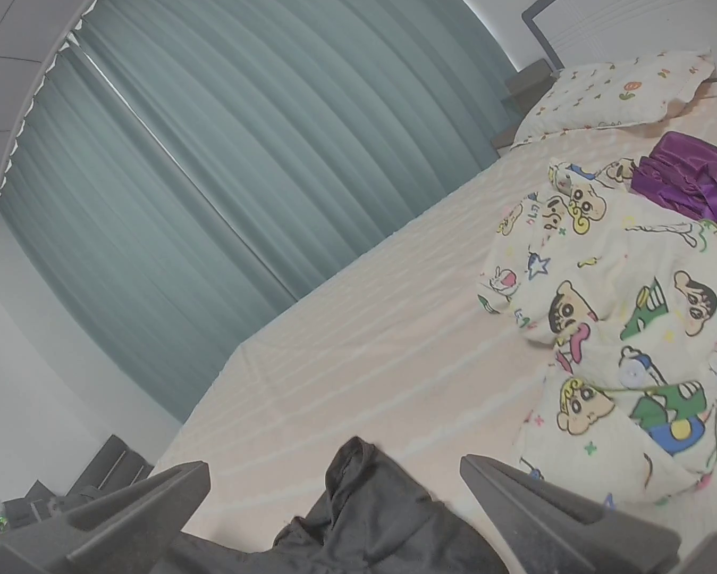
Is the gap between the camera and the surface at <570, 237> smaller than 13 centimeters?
No.
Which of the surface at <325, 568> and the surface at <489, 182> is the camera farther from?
surface at <489, 182>
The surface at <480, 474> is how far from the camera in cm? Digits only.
7.5
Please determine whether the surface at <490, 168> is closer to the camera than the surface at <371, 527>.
No.
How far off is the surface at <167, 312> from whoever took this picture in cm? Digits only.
157.7
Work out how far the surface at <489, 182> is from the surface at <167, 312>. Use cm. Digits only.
191.0
